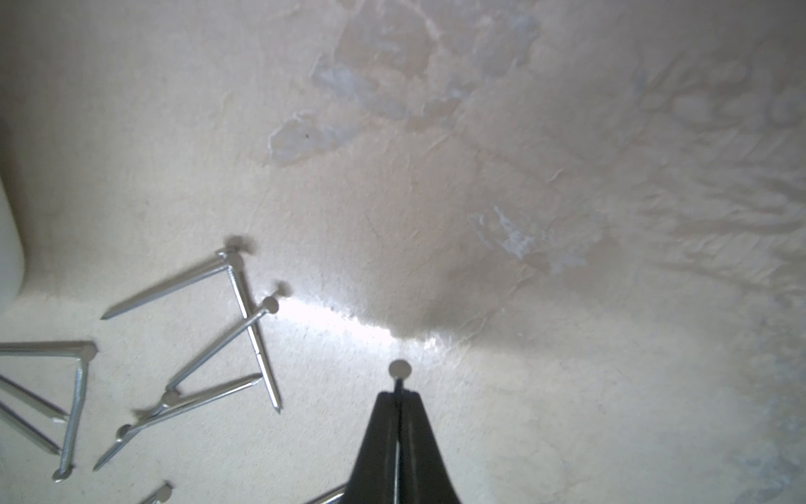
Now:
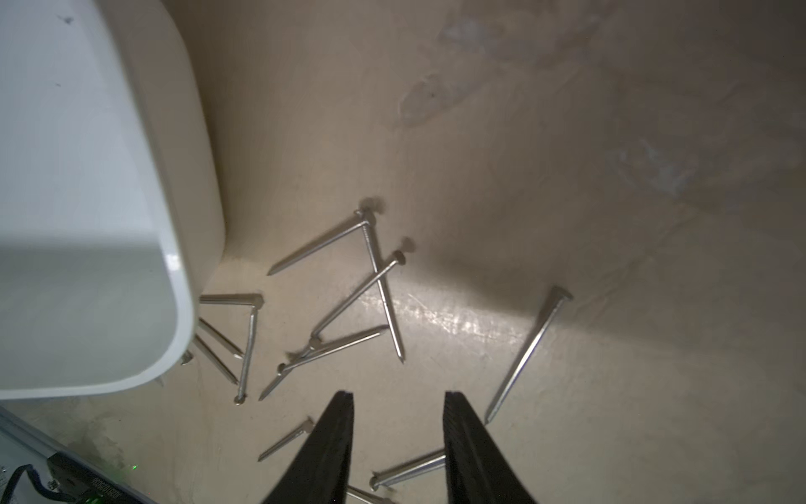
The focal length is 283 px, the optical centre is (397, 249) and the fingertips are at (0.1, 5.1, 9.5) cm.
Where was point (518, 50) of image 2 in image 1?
[391, 107]
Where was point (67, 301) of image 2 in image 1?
out of view
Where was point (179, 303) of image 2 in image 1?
out of view
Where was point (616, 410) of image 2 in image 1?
[479, 439]
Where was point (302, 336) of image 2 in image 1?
[153, 389]
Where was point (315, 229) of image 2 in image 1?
[168, 266]
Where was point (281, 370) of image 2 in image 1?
[123, 433]
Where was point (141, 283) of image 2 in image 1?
out of view
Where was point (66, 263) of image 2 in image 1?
out of view
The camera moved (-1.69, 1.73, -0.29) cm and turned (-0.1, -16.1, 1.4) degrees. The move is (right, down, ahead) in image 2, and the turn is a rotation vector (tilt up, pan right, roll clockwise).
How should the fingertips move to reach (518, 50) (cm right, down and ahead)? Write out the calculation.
Match in image 1: (391, 107)
Lens distortion: small
Corrected for the turn = (391, 107) rotated by (0.1, 16.1, -1.4) degrees = (469, 101)
Disparity in y = 101 - 50 = 51 px
Pixels from centre = 101 - 249 = -148 px
Depth = (focal length * move down - pixels from centre * move ahead) / disparity = (283 * 1.73 - (-148) * (-0.29)) / 51 = (489.59 - 42.92) / 51 = 446.67 / 51 = 8.8 cm
Right of the camera ~ 3.7 cm
Down from the camera ~ -5.8 cm
Offset = (right, down, depth) - fingertips = (3.7, -5.8, 8.8) - (0.1, 5.1, 9.5) = (3.6, -10.9, -0.7) cm
Between the fingers? no
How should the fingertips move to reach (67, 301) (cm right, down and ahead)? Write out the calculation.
Match in image 1: out of view, so can't triangulate
Estimated depth ~ 14.7 cm
Right of the camera ~ -17.2 cm
Down from the camera ~ 2.5 cm
Offset = (right, down, depth) - fingertips = (-17.2, 2.5, 14.7) - (0.1, 5.1, 9.5) = (-17.3, -2.6, 5.2) cm
Between the fingers? no
